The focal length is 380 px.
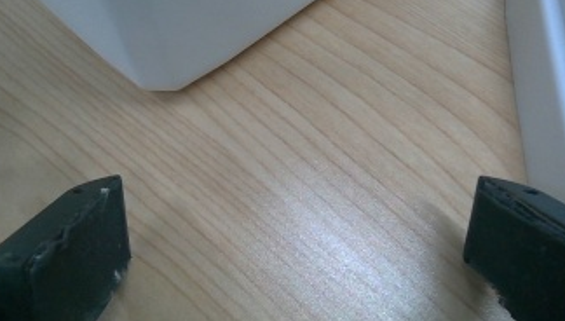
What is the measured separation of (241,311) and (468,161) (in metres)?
0.078

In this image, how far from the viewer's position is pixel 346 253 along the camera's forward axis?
100 millimetres

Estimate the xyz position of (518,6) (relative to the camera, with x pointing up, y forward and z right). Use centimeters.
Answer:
(5.4, 13.9, 8.3)

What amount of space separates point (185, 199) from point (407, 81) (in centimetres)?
8.2

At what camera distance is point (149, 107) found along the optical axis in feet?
0.395

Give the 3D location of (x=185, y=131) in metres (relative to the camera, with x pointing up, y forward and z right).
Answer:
(0.009, 0.117, -0.030)

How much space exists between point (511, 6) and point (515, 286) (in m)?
0.113

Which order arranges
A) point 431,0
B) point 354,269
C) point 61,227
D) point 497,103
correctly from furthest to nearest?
point 431,0
point 497,103
point 354,269
point 61,227

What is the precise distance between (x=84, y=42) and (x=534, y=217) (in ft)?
0.468

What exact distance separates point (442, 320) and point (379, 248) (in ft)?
0.072

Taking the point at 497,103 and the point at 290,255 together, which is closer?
the point at 290,255

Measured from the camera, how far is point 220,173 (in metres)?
0.110

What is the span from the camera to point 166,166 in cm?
11.0

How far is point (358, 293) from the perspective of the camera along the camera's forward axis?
9.5 cm

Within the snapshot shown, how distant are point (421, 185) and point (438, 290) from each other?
29 mm

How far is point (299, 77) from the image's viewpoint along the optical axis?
0.421 feet

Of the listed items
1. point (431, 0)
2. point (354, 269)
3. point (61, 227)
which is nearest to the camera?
point (61, 227)

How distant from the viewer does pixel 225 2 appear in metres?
0.104

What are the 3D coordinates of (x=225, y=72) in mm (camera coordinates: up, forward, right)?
(30, 128, -19)

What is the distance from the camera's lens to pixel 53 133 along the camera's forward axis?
0.376 feet

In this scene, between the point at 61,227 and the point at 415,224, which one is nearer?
the point at 61,227

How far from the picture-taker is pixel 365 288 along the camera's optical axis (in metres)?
0.096

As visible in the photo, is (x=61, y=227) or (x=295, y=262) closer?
(x=61, y=227)
